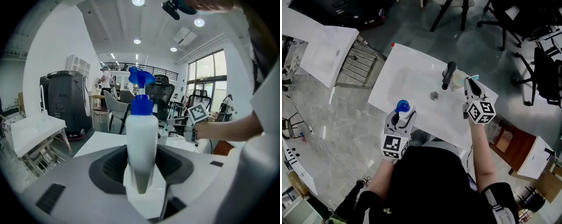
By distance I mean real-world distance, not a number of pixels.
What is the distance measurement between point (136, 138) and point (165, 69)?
6.84 m

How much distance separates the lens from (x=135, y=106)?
0.297 feet

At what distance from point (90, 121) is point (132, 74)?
1502mm

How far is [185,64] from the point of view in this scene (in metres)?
4.23

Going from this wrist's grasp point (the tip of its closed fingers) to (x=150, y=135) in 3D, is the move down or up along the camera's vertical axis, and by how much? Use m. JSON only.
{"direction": "up", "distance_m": 0.023}

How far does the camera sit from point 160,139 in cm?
32.2

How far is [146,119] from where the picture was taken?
85 millimetres

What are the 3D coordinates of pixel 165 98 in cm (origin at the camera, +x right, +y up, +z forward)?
(43.9, 24.4, 108.1)

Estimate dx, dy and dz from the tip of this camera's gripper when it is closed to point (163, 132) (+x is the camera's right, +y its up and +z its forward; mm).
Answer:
(123, -57, 234)

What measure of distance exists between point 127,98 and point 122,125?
54.1 cm

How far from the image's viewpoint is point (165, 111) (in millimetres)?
1163

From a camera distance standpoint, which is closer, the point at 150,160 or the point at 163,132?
the point at 150,160

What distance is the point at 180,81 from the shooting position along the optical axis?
196.21 inches

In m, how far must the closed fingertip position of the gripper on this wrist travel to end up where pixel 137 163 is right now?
0.04

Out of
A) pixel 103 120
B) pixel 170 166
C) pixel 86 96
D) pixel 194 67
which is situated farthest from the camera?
pixel 194 67

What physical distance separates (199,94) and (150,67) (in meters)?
5.43

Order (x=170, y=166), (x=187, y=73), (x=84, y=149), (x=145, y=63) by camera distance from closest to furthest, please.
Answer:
(x=170, y=166) < (x=84, y=149) < (x=187, y=73) < (x=145, y=63)

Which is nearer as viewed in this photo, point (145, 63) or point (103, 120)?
point (103, 120)

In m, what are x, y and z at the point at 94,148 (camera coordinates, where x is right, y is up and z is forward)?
(-0.239, -0.189, 0.278)

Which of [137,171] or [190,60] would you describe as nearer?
[137,171]

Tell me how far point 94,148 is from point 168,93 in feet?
3.74

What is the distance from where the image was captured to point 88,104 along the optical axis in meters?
1.11

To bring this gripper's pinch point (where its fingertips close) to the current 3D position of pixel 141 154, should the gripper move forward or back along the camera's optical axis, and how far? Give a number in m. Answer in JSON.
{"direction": "back", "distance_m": 0.027}

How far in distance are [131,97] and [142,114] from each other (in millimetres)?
1098

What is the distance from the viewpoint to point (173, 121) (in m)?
0.29

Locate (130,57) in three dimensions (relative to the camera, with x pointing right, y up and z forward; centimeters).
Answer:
(-85.6, 495.3, 491.3)

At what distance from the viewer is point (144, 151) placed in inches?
3.24
